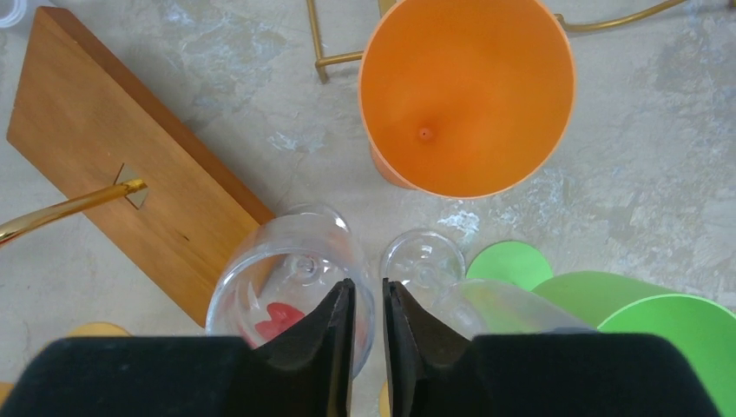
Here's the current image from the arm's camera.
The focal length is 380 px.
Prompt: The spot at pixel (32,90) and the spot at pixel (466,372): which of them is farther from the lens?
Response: spot at pixel (32,90)

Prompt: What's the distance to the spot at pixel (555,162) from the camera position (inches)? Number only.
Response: 12.0

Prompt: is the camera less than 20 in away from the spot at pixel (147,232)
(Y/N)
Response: Y

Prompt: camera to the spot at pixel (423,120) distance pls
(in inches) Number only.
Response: 9.6

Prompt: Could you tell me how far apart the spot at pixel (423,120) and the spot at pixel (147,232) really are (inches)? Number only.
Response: 8.4

